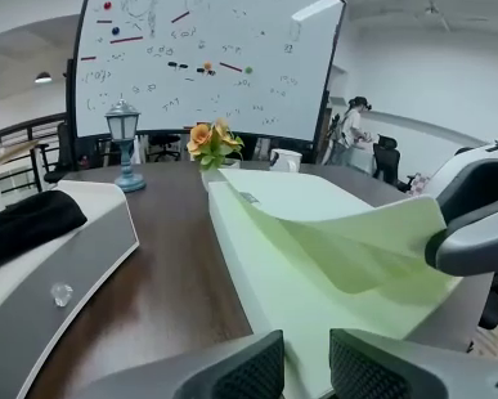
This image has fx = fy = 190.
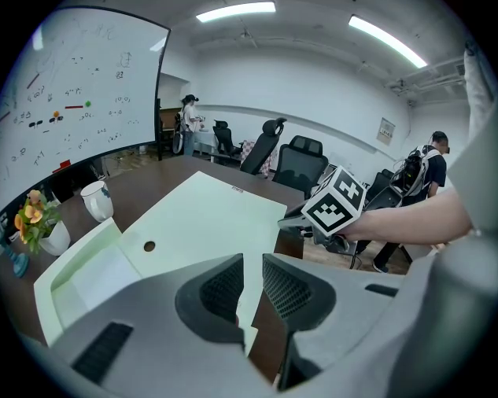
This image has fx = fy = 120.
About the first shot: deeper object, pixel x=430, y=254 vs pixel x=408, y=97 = pixel x=408, y=97
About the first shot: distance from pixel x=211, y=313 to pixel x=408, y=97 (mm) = 3702
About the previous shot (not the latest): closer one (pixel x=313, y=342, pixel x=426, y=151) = pixel x=313, y=342
